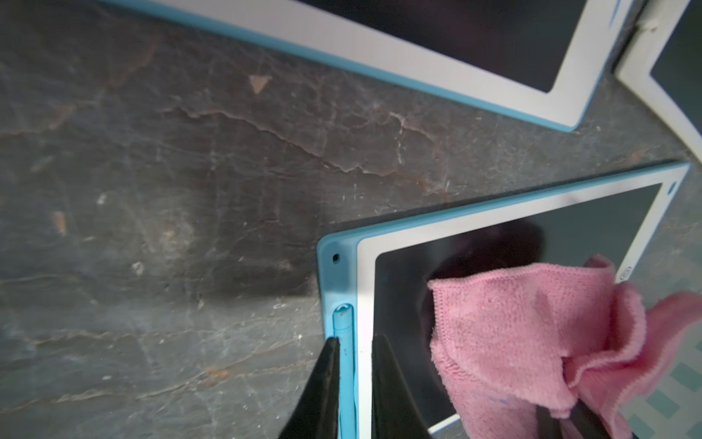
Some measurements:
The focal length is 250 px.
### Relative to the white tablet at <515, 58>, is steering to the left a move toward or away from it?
away from

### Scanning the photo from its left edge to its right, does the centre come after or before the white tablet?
before

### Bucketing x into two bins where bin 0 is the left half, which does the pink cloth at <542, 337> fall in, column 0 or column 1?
column 1

